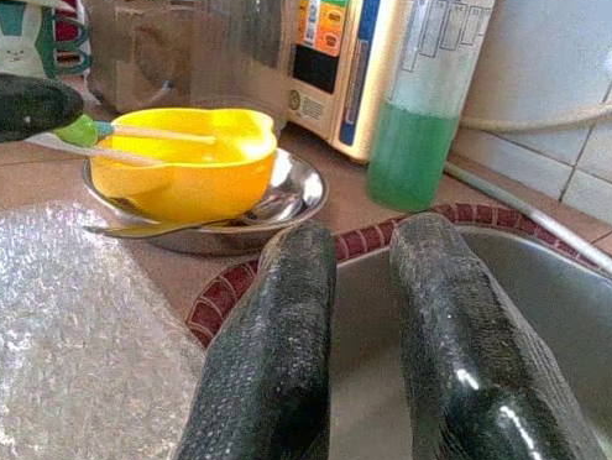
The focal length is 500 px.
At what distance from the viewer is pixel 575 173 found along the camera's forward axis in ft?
1.49

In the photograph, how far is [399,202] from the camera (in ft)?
1.30

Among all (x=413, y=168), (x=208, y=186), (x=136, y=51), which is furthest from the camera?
(x=136, y=51)

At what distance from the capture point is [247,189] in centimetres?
30.0

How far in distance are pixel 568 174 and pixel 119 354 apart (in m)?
0.43

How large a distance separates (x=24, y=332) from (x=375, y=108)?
294 mm

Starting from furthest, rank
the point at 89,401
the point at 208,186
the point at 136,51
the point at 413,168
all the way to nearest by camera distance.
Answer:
the point at 136,51 → the point at 413,168 → the point at 208,186 → the point at 89,401

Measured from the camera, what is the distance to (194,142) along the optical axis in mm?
353

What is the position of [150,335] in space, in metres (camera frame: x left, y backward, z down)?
(0.065, -0.209, 0.044)

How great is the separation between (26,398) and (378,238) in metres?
0.25

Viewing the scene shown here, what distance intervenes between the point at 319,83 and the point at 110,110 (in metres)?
0.21

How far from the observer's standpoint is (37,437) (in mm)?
163

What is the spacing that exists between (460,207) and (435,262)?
373 mm

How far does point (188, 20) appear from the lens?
43.9 cm

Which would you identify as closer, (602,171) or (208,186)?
(208,186)

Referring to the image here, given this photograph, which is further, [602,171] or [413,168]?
[602,171]

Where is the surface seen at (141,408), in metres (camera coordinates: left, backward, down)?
(0.058, -0.176, 0.062)

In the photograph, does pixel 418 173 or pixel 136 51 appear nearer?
pixel 418 173

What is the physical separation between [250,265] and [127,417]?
0.457ft

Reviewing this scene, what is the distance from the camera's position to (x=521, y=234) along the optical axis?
0.42 meters

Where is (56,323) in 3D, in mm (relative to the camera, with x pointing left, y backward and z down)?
(104, -209, 39)

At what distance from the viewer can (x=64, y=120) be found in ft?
0.78

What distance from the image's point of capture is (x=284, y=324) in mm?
65
